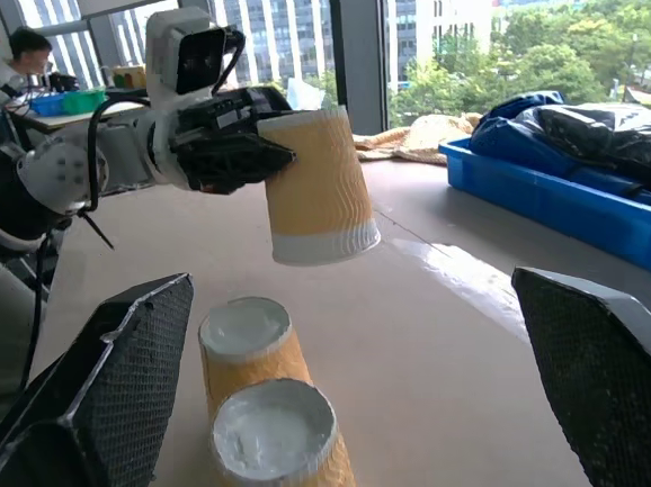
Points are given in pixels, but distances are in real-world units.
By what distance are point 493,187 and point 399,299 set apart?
22.7cm

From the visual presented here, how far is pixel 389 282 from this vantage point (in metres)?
0.425

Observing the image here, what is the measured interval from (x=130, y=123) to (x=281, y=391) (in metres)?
0.237

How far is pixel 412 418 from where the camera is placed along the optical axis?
284 millimetres

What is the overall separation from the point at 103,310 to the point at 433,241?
439mm

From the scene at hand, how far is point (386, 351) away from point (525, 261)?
18.1 centimetres

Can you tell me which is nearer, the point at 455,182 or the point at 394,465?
the point at 394,465

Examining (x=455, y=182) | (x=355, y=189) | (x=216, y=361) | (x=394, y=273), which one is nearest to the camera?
(x=216, y=361)

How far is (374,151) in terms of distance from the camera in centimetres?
78.0

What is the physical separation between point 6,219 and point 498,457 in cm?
38.6

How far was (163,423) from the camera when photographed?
0.081m

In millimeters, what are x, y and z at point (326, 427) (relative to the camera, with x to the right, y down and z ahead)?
(0, 78, 190)

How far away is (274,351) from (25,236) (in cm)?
25.3

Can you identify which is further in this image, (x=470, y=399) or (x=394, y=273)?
(x=394, y=273)

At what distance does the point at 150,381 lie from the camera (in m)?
0.077

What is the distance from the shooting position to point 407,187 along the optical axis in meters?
0.637

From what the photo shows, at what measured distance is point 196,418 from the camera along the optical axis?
30.4 cm

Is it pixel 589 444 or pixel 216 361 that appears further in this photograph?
pixel 216 361

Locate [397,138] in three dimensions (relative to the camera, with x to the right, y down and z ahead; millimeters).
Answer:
(130, -190, 810)

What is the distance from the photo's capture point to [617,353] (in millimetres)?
69

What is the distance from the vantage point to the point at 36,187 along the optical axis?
1.109 ft

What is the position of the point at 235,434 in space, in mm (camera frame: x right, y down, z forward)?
(-38, 82, 189)

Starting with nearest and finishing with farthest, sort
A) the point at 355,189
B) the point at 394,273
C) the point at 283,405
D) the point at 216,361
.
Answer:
the point at 283,405
the point at 216,361
the point at 355,189
the point at 394,273
